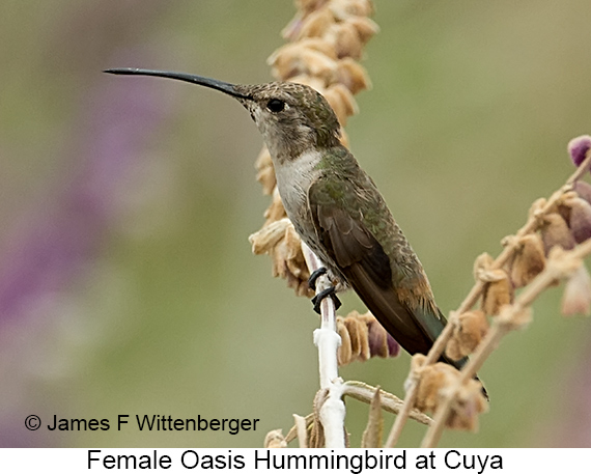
What is the depth value of the female oasis hummingbird at cuya at pixel (336, 205)? I'd estimate 29 cm.
Which one's nearer, pixel (354, 15) or pixel (289, 405)? Pixel (354, 15) is closer to the camera.
How much distance separates the camera from pixel (22, 61)? Somewhere near 39 cm.
Estimate depth: pixel (112, 227). I'd say 36 cm.
How far do you reckon pixel (354, 15) is from the female oasis hummingbird at cuya at pixel (336, 205)? Best guess: 4 cm.
In the actual world, pixel (112, 227) is how far from pixel (289, 405)? My estimate is 7 cm.
